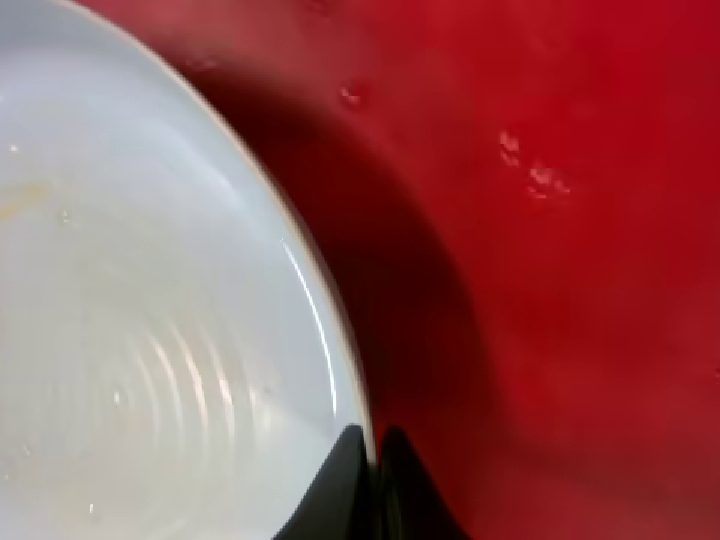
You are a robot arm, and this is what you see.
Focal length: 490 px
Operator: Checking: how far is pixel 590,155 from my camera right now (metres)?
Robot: around 0.089 m
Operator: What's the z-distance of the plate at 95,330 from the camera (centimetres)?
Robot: around 12.2 cm
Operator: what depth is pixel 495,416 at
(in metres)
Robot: around 0.102 m
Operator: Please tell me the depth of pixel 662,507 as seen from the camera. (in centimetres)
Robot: around 9.5 cm
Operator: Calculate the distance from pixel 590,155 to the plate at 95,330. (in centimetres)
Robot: around 11.9 cm
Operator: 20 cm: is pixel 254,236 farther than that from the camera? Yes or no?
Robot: no
